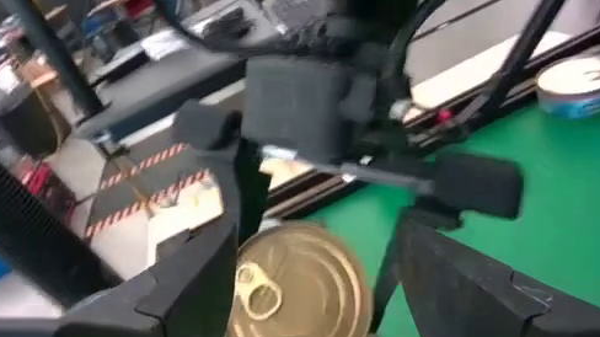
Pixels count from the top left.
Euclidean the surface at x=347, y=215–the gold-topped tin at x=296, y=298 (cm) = 31.8
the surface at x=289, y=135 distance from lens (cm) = 16.4
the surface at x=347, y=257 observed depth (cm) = 22.2
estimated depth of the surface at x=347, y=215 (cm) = 52.8
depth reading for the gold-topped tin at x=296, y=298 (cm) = 21.7
